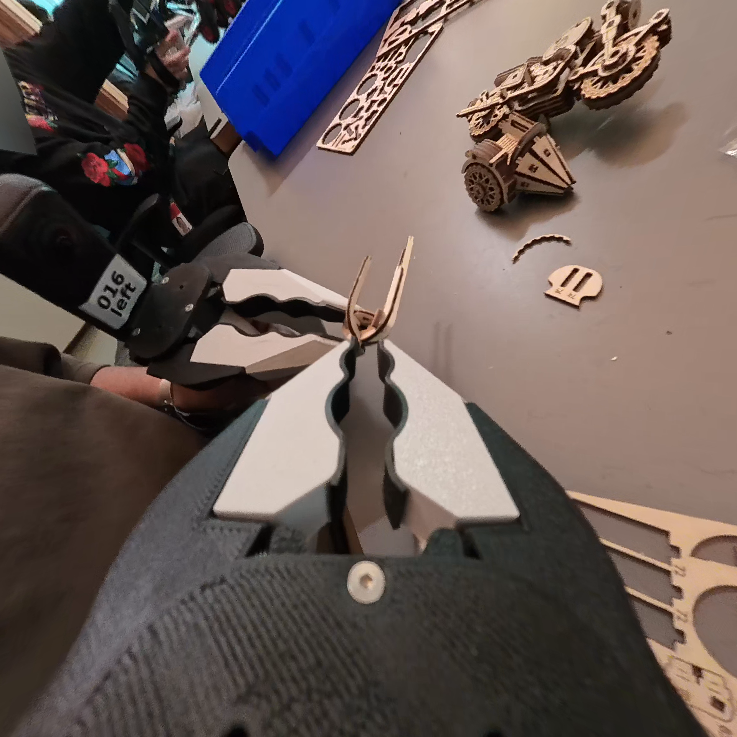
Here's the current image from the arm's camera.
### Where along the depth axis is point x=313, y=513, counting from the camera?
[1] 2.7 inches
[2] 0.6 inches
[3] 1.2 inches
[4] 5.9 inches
1

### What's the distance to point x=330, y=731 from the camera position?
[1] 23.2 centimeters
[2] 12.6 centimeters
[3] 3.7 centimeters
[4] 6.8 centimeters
3

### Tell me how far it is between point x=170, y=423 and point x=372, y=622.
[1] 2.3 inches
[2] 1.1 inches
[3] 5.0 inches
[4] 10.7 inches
4

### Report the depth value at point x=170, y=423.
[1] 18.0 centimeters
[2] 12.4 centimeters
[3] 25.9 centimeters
3

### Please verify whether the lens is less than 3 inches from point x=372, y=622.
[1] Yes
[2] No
1

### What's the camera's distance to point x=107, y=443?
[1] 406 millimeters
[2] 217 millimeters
2

